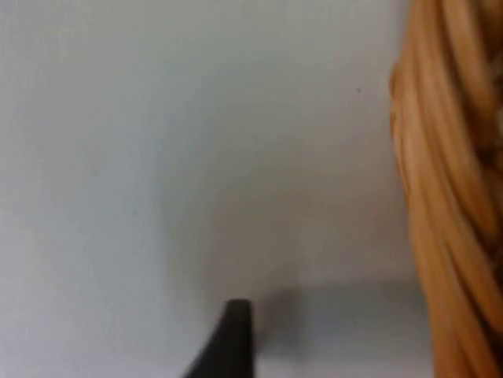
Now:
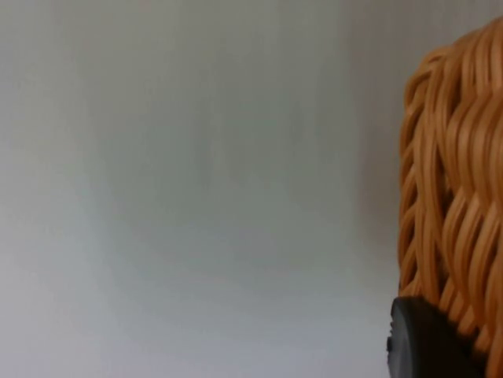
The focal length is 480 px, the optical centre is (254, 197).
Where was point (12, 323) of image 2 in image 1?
out of view
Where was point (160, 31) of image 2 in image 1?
out of view
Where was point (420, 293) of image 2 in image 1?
moved
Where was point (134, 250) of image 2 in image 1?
out of view
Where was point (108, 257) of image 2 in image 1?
out of view
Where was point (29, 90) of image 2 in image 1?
out of view
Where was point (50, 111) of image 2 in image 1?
out of view
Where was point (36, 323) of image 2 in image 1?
out of view
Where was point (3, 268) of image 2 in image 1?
out of view
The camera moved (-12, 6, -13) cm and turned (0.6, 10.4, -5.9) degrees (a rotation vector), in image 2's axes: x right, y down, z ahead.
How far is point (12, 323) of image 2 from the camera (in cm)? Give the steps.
Match in image 1: out of view, so can't triangulate
Depth by eye ≈ 21.1 cm
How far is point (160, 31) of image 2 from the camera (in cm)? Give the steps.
Match in image 1: out of view, so can't triangulate
Depth by eye ≈ 20.3 cm
